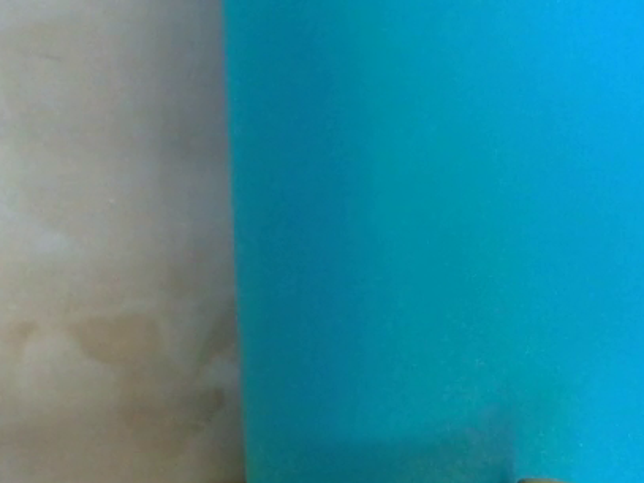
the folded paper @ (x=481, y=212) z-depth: 8.7 cm
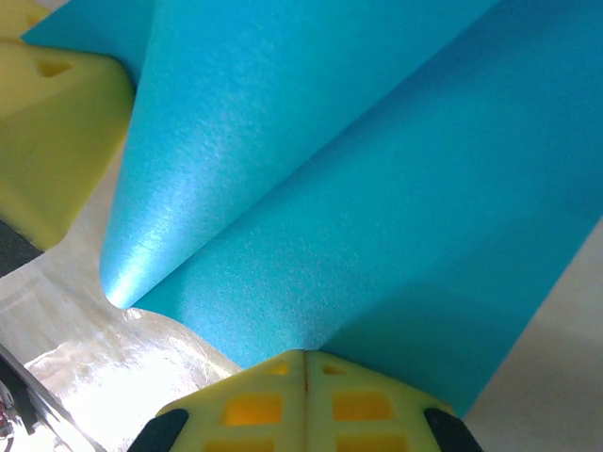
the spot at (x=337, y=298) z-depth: 8.0 cm
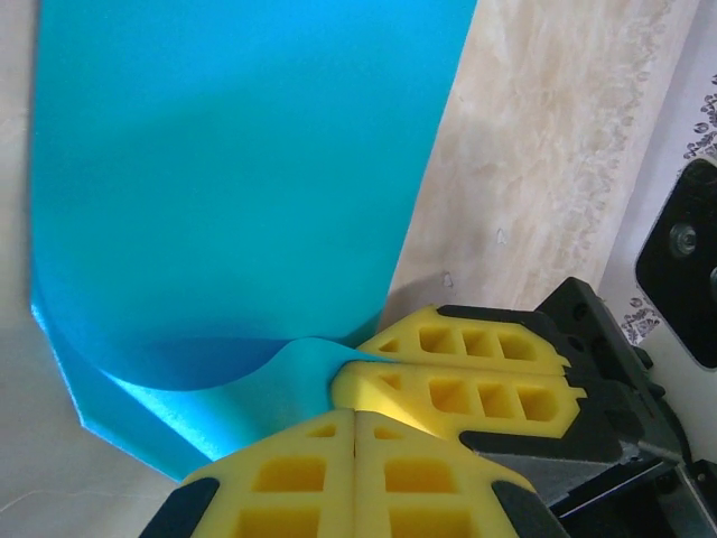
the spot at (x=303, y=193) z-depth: 9.8 cm
